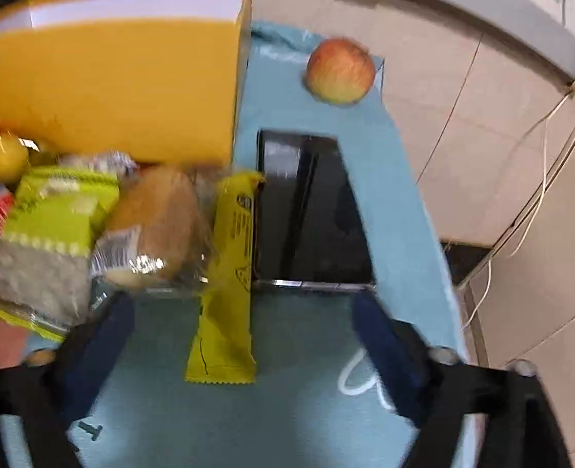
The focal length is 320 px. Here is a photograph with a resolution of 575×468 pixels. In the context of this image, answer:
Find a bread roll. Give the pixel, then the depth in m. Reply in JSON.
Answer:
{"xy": [155, 227], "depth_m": 0.134}

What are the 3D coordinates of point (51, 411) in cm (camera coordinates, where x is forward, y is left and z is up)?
(4.4, 4.6, -3.9)

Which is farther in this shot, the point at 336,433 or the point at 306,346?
the point at 306,346

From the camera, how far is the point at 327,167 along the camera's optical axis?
0.805ft

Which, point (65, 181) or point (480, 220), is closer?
point (65, 181)

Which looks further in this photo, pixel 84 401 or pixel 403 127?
pixel 403 127

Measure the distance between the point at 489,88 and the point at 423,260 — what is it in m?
0.60

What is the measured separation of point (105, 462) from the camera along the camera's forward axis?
9.8 centimetres

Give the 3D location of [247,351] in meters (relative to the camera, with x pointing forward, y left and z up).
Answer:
(0.137, 0.017, -0.054)

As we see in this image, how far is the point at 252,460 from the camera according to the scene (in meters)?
0.12

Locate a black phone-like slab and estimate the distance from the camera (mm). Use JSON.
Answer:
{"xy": [309, 211], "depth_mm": 209}

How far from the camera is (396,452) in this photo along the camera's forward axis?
12.7 centimetres

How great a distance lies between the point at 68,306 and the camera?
0.426 ft

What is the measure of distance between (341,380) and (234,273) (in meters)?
0.08

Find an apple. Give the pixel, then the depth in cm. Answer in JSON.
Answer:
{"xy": [341, 71], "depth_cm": 29.8}

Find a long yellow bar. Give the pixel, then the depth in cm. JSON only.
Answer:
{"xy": [229, 278], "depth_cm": 15.7}

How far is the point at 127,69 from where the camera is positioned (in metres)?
0.14

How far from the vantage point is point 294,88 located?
0.35 metres

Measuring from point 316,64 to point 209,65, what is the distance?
0.652 feet

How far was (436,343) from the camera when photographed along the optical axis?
0.17 metres

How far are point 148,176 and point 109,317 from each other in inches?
3.95
